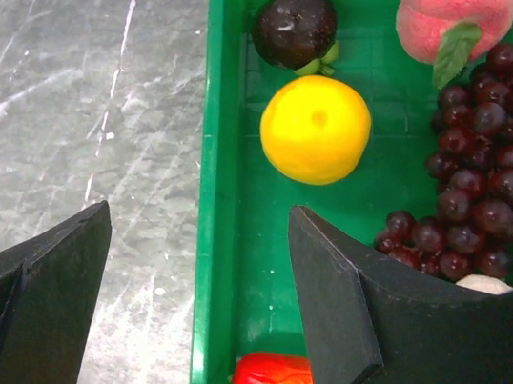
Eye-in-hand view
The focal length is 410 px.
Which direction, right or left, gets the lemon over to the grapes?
right

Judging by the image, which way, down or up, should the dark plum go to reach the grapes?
down

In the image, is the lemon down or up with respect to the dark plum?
down

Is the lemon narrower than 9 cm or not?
yes

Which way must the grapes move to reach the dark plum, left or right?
left

